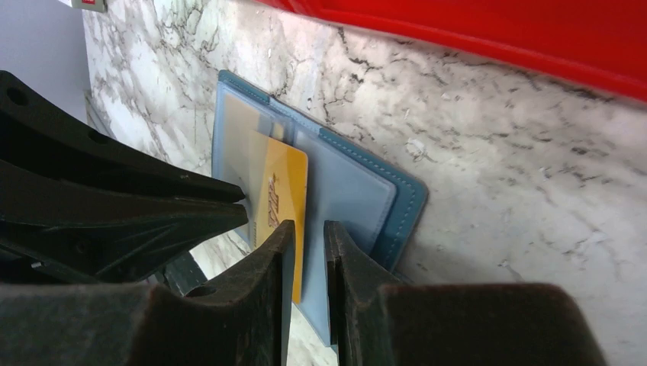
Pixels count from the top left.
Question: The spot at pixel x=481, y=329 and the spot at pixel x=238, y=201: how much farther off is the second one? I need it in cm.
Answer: 17.1

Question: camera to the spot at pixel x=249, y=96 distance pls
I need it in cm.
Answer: 18.4

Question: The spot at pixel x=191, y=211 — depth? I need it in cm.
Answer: 16.9

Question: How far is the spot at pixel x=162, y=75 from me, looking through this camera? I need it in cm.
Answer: 29.4

